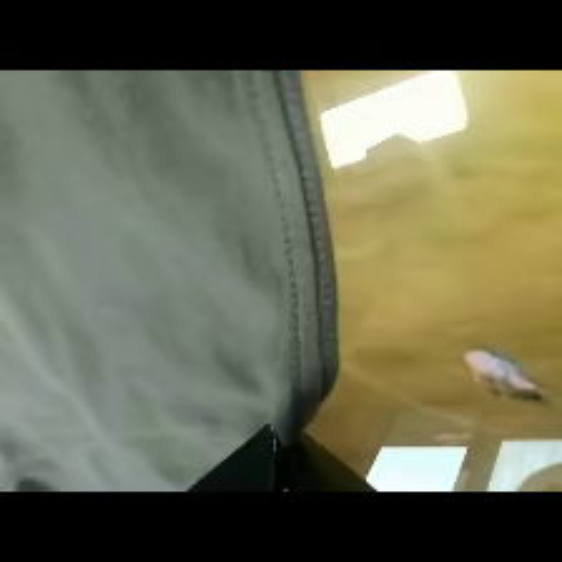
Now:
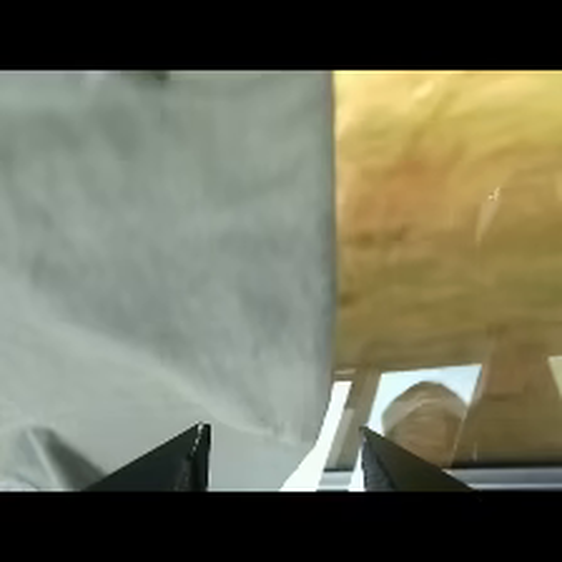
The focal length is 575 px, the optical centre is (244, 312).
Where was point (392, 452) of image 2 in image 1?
on the gripper
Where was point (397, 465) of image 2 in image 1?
on the gripper
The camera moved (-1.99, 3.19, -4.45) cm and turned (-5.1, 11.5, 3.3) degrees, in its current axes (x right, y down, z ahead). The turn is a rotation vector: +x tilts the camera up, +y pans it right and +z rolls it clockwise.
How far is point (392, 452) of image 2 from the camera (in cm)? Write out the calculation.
Same point in image 1: it moves with the camera, so can't triangulate
Depth ≈ 16.6 cm
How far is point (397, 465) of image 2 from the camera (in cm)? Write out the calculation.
Same point in image 1: it moves with the camera, so can't triangulate
Depth ≈ 15.5 cm
